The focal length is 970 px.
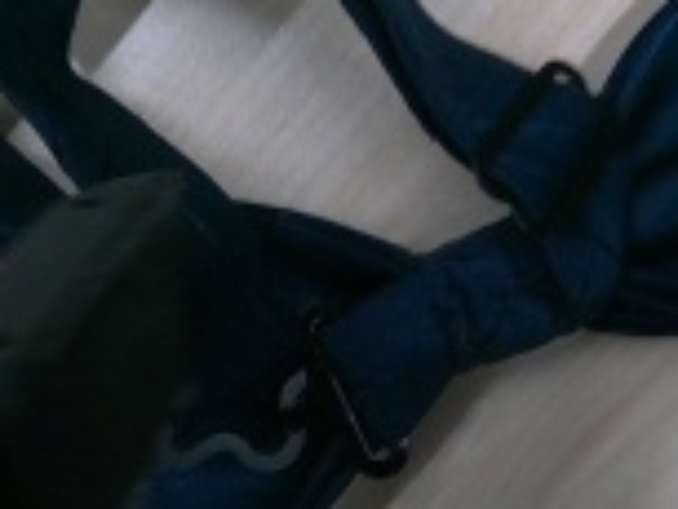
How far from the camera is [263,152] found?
13.7 centimetres

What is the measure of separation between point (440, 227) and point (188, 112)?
39 millimetres

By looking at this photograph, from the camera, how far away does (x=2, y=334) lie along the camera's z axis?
0.073m

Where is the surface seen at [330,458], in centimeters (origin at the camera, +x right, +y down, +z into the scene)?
(-0.1, 2.5, 12.1)

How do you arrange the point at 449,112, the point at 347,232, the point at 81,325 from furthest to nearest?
the point at 347,232, the point at 449,112, the point at 81,325

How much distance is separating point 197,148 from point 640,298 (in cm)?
6.4

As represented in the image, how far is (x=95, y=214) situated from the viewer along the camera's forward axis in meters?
0.093

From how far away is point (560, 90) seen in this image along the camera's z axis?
0.108 metres

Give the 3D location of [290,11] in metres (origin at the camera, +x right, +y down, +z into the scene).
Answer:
(-0.006, -0.034, 0.135)

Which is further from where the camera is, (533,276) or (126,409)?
(533,276)

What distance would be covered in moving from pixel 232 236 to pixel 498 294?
33 mm

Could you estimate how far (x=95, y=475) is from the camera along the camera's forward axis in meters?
0.080

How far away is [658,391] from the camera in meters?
0.131

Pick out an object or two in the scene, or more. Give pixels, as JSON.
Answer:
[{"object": "navy bow tie", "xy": [494, 219]}]

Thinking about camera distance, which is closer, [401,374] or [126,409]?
[126,409]

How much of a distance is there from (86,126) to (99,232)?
1.53 inches

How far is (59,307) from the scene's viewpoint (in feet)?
0.251

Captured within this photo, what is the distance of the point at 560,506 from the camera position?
0.439 feet
